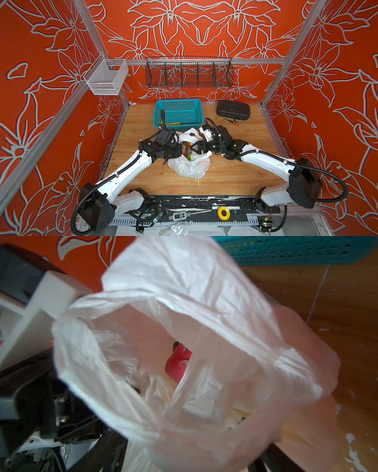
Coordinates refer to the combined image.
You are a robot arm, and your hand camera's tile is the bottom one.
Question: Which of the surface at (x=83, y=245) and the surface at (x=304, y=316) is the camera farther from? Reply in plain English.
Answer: The surface at (x=83, y=245) is farther.

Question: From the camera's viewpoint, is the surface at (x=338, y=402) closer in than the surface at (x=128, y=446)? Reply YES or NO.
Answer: YES

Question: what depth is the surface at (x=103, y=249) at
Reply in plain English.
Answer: Depth: 47.4 cm.

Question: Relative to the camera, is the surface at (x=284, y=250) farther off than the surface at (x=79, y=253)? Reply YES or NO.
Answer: NO

